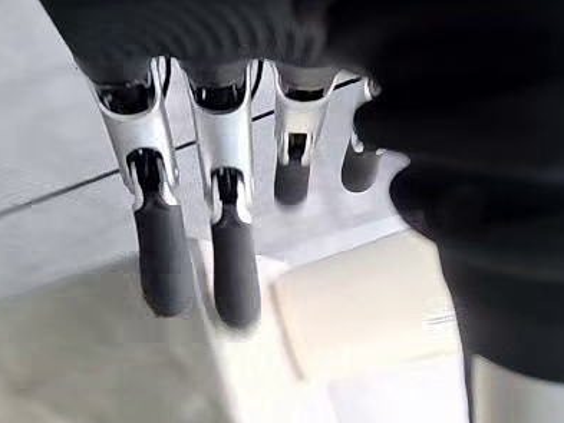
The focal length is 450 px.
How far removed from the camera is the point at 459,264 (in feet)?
0.217

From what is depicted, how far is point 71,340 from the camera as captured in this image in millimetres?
183

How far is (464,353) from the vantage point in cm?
7.4

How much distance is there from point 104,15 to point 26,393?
0.579 feet

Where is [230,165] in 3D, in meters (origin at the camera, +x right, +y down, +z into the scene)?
(-0.015, -0.013, 0.134)

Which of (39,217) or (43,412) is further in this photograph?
(39,217)

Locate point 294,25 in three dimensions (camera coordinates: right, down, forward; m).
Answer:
(0.002, -0.025, 0.063)

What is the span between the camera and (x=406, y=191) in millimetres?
72

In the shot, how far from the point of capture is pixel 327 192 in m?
0.636

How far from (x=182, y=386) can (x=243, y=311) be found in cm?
5.4

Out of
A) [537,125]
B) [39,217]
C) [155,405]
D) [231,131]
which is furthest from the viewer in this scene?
[39,217]

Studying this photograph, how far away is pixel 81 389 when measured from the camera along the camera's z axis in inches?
7.10

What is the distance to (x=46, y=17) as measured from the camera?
66.2cm

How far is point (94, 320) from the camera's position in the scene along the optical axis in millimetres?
180

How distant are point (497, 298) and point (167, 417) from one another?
149 mm

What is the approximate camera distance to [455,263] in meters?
0.067

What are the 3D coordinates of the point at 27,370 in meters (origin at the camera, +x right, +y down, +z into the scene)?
(-0.109, 0.068, 0.184)

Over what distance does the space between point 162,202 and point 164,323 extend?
6.4cm

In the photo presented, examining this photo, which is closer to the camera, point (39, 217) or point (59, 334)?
point (59, 334)

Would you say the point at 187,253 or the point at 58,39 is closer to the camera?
the point at 187,253

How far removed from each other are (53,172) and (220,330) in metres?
0.560

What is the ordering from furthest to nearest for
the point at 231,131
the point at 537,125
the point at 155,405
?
1. the point at 155,405
2. the point at 231,131
3. the point at 537,125

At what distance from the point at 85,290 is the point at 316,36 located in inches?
6.17
